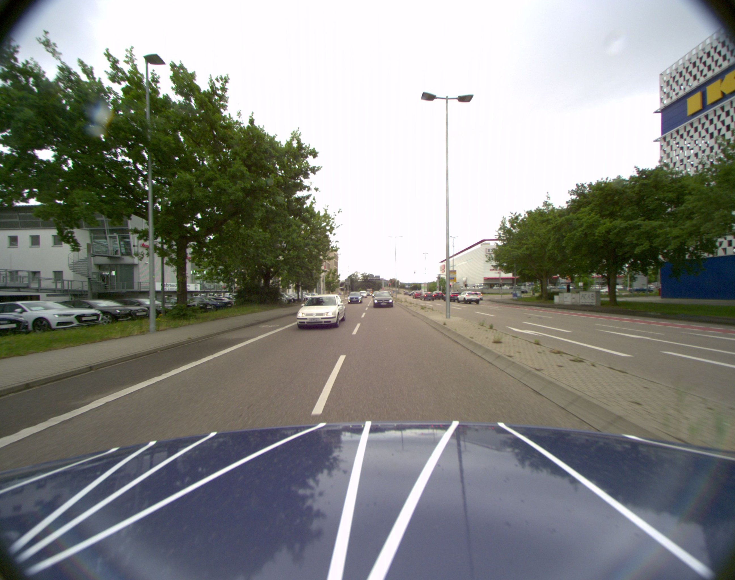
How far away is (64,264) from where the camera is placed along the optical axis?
28.2m

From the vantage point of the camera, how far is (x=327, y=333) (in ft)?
34.4

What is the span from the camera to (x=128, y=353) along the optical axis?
7.05 meters

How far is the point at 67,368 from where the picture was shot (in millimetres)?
5767

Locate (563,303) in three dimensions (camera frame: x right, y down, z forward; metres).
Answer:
(23.34, 1.30, 30.90)

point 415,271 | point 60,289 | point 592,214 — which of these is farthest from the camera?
point 415,271

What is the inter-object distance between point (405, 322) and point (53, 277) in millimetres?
39730

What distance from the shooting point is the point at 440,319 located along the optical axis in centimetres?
1225

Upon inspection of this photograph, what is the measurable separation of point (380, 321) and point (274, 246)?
15406 millimetres

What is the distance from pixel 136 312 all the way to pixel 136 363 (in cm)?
905

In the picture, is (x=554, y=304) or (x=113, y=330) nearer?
(x=113, y=330)

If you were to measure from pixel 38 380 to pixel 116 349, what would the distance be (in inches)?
105

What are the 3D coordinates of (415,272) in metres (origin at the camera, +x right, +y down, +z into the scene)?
(10.74, -4.84, 59.61)

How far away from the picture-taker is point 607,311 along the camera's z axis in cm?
2175

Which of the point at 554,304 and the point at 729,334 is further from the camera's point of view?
the point at 554,304

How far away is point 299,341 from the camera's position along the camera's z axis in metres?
8.78

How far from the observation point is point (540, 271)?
36.8 m

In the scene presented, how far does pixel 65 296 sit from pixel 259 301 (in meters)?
23.4

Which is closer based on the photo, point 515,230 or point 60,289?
point 60,289

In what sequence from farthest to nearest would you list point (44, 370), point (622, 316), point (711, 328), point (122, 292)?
point (122, 292) > point (622, 316) > point (711, 328) > point (44, 370)

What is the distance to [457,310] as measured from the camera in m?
20.8

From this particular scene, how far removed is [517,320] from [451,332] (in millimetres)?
7800

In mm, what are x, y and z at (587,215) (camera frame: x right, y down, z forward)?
(19503, -6963, 23067)
